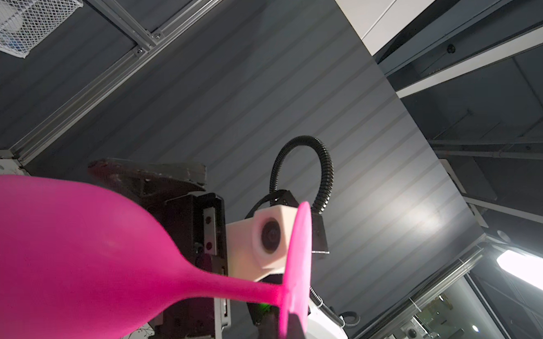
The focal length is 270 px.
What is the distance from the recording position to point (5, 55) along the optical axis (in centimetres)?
52.1

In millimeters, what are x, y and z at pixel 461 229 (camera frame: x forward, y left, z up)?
(823, -583, -172)

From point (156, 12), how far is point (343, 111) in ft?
1.79

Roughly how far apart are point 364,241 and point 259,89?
521 millimetres

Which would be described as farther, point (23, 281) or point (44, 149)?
point (44, 149)

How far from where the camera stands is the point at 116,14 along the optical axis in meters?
0.59

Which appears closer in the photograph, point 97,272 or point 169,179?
point 97,272

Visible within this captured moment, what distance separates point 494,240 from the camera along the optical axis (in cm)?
78.9

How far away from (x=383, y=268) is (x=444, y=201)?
0.26m

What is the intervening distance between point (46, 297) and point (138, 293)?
0.104ft

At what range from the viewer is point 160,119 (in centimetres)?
78.9

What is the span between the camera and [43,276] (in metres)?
0.11

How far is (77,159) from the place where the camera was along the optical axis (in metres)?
0.79

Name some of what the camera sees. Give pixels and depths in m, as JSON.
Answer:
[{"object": "bowl", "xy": [26, 266], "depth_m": 0.106}]

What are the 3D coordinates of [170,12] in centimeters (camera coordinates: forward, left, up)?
(72.7, 26.2, 38.1)

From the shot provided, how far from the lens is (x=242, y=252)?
208mm

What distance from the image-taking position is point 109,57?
717mm

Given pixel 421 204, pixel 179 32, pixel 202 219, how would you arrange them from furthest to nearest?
pixel 421 204, pixel 179 32, pixel 202 219
